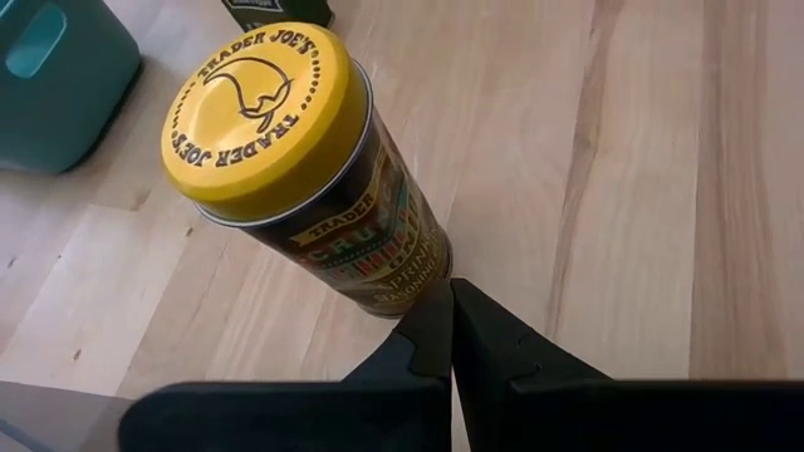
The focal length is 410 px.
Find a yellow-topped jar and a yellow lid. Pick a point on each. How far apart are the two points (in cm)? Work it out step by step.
Yellow-topped jar: at (283, 158), depth ≈ 7.7 cm
Yellow lid: at (269, 108), depth ≈ 8.4 cm
Gap in the image plane ≈ 1.3 cm
Depth gap = 8.4 - 7.7 = 0.7 cm
Distance = √(gap in the image plane² + depth gap²) = √(1.3² + 0.7²) = 1.5 cm
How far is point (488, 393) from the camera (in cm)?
6.8
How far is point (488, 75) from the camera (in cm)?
20.7
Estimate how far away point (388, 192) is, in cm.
10.9
